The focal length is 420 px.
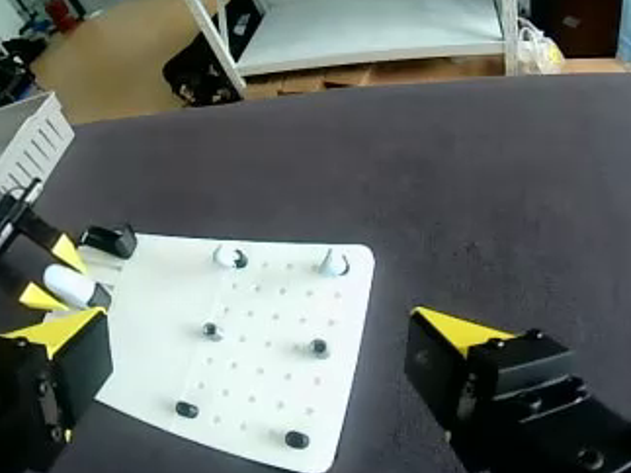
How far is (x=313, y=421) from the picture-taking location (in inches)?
9.40

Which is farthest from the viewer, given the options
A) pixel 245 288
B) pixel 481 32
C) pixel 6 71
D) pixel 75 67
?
pixel 75 67

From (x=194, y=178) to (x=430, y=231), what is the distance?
0.236 m

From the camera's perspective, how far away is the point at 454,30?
52.54 inches

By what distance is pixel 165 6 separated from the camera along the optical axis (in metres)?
2.751

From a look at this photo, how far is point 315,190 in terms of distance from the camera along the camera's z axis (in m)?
0.343

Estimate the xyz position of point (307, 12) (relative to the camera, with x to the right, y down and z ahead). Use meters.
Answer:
(-0.019, -1.015, 1.692)

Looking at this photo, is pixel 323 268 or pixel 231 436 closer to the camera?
pixel 231 436

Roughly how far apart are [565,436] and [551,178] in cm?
27.1

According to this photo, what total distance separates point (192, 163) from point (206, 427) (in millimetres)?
268

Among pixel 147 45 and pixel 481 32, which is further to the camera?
pixel 147 45

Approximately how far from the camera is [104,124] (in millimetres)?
524

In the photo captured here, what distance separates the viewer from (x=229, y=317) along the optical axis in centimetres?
29.4

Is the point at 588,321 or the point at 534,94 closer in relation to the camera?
the point at 588,321

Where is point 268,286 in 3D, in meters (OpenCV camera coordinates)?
(-0.034, 0.037, 0.299)

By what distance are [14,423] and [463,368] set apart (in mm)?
87

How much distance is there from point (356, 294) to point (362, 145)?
142mm

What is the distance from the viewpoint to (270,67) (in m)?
1.571

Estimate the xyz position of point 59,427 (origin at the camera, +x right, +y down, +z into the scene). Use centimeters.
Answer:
(-5.1, 4.3, 6.8)

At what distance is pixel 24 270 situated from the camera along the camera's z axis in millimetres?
403

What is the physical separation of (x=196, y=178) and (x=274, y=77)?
4.626ft

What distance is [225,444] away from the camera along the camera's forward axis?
24.3 cm

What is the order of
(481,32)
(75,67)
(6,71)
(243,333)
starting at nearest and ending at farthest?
(243,333), (481,32), (6,71), (75,67)
